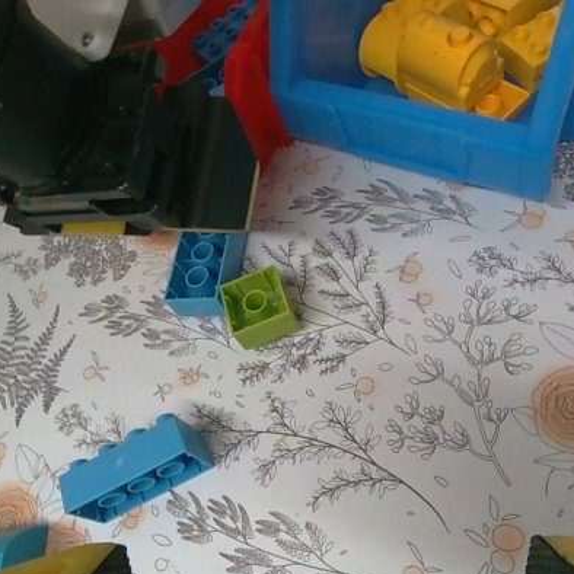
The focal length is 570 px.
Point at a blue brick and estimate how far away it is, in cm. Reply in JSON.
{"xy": [131, 472], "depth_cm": 25.7}
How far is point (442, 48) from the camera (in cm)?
28.8
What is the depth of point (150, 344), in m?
0.32
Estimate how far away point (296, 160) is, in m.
0.35
